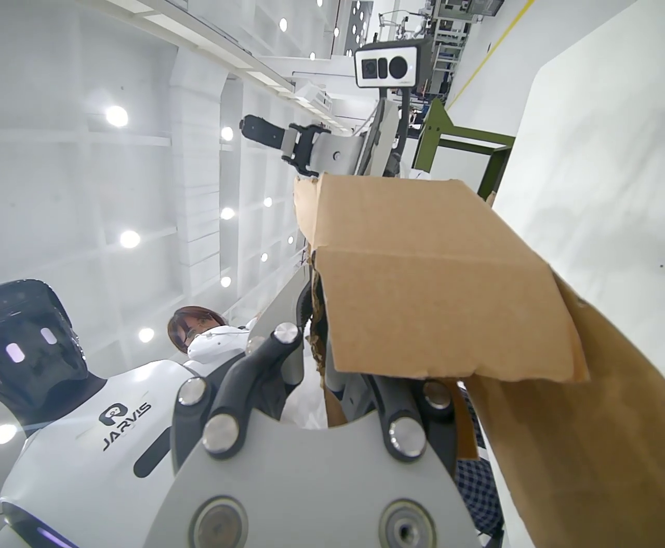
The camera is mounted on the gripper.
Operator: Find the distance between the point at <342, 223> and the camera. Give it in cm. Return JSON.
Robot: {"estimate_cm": 9.1}
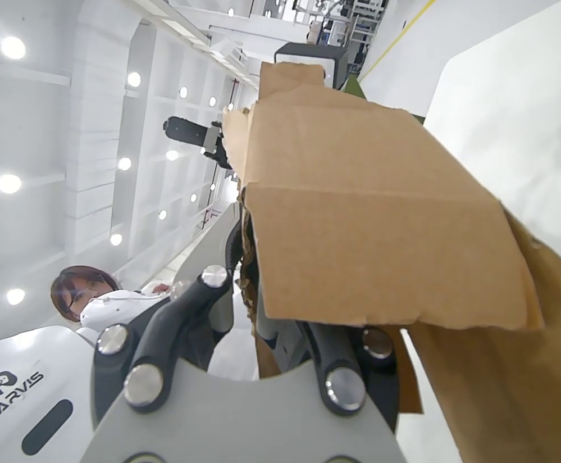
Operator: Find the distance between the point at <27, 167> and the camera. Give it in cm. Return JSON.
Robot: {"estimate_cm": 311.9}
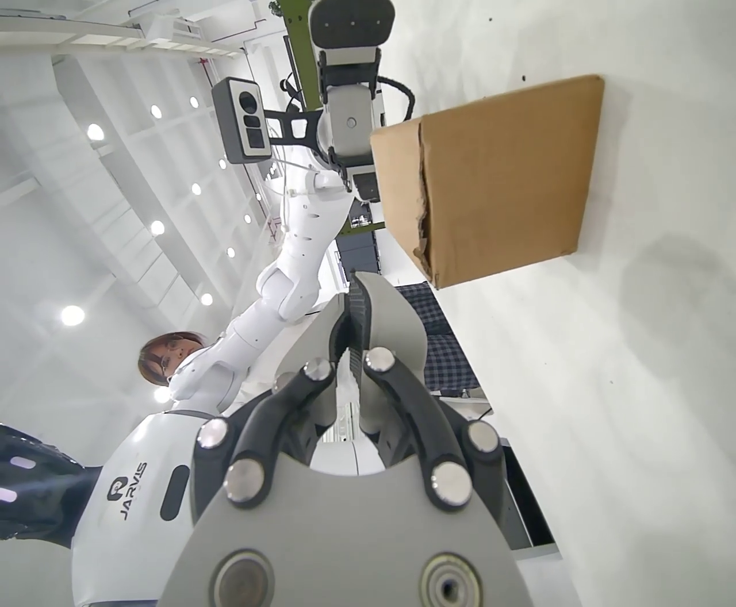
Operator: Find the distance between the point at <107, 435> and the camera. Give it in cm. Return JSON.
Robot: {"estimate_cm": 319.0}
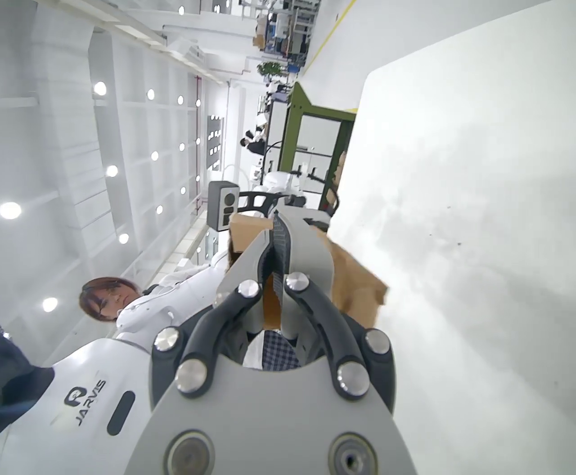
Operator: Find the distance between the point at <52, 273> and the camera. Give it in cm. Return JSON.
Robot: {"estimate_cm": 322.3}
